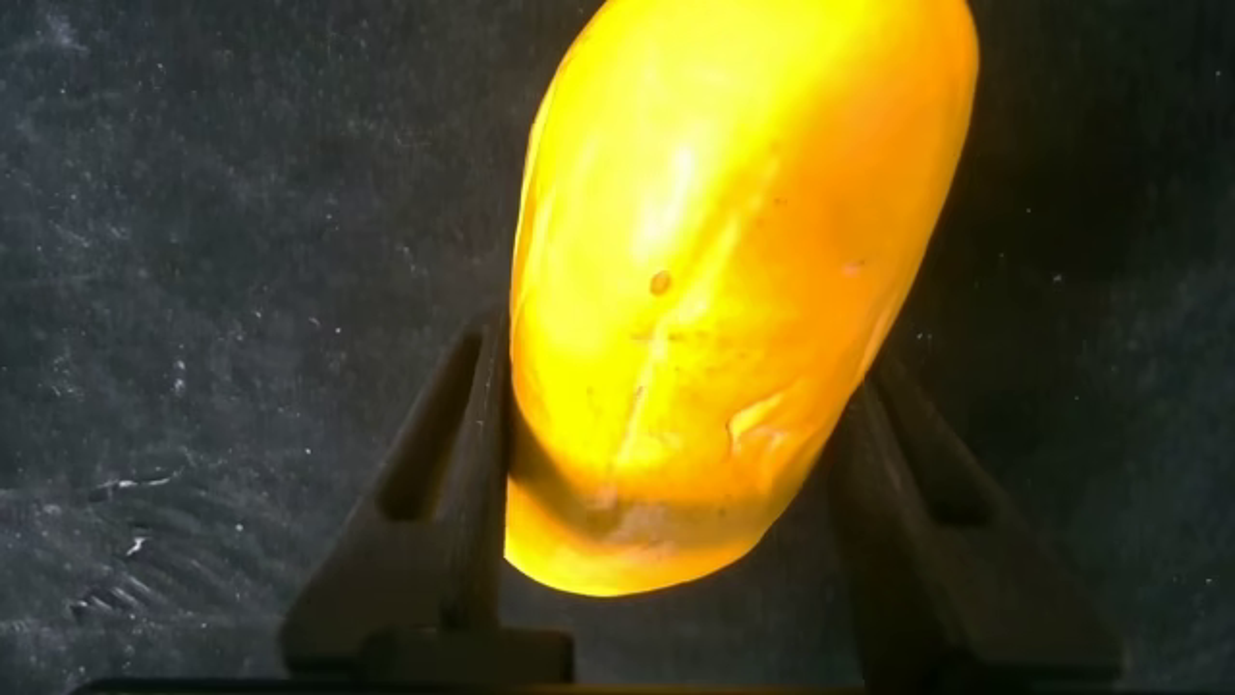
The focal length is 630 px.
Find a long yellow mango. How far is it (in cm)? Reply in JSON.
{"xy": [753, 124], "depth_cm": 7.6}
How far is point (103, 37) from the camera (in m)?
0.109
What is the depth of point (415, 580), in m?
0.078
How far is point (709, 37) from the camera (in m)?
0.077
